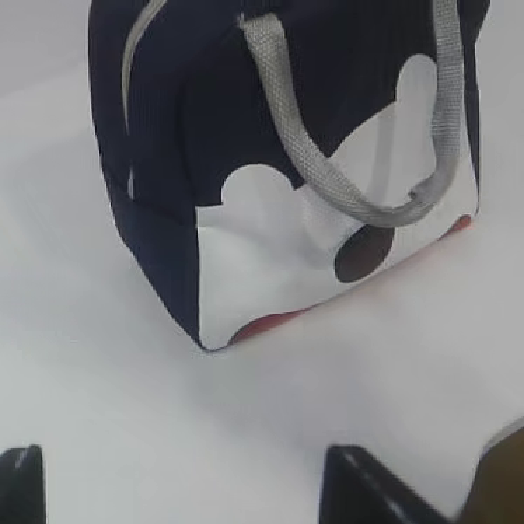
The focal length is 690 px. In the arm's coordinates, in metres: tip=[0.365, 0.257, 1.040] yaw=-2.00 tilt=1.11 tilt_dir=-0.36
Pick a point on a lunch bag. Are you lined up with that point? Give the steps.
Lunch bag: pixel (279, 153)
Where the gripper would land if it went straight down: below the image
Offset right in the image: about 0.038 m
Offset up in the image: about 0.233 m
Image right, in the arm's axes = (cos(yaw), sin(yaw)) = (cos(-2.00), sin(-2.00)) = (-0.416, -0.909)
Image up, in the arm's axes = (-sin(yaw), cos(yaw)) = (0.909, -0.416)
Move = offset right * image right + offset up * image up = 0.038 * (-0.416, -0.909) + 0.233 * (0.909, -0.416) = (0.196, -0.131) m
Target = tip + move = (0.365, 0.257) + (0.196, -0.131) = (0.561, 0.126) m
Length of the move = sqrt(0.196^2 + (-0.131)^2) = 0.236 m
Lined up (within 0.02 m)? 0.236 >= 0.02, so no
